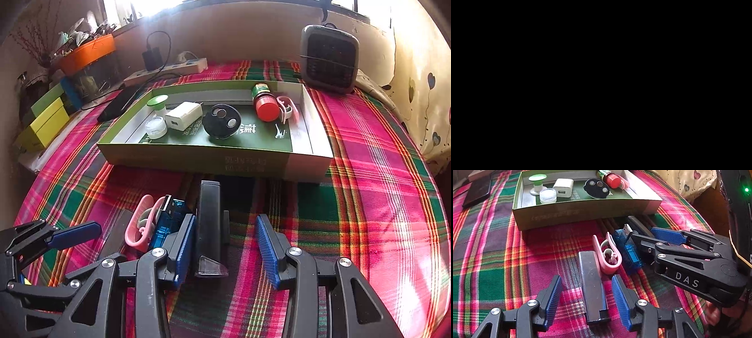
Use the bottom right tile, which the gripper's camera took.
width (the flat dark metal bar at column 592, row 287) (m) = 0.021
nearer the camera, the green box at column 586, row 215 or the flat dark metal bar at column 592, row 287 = flat dark metal bar
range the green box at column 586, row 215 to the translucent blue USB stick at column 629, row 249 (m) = 0.075
